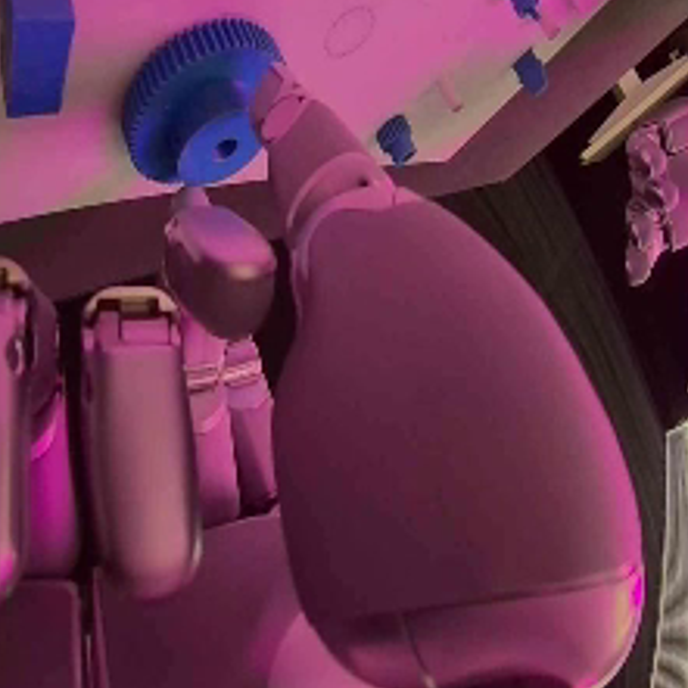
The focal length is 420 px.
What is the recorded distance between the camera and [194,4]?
3.73 inches

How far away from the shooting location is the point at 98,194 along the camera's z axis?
14.1 cm

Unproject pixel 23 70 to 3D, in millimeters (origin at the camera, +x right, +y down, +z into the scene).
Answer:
(-60, -39, 56)

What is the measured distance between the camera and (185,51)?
0.327ft

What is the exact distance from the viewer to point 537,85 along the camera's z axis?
25.9 cm

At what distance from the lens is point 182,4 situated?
0.302 ft

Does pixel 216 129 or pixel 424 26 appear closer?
pixel 216 129

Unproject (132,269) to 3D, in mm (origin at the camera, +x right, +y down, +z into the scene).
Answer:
(-121, -32, 219)

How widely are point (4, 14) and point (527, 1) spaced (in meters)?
0.210

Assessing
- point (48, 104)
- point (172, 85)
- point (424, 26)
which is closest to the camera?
point (48, 104)

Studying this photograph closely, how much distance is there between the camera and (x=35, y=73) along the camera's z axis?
5.9 centimetres

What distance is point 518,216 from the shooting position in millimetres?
1604

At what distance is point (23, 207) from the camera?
12.0 centimetres

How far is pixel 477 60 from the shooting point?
22.7cm

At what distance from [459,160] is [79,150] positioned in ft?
1.245

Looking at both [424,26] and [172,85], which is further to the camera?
[424,26]

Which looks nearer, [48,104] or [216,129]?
[48,104]

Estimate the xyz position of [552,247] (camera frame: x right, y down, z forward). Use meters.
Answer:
(0.962, -0.329, 1.782)

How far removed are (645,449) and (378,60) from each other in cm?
238.8

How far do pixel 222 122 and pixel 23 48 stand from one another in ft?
0.215

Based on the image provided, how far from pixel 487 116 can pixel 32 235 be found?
1.125 ft

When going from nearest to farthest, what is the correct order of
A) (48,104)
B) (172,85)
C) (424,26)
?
1. (48,104)
2. (172,85)
3. (424,26)
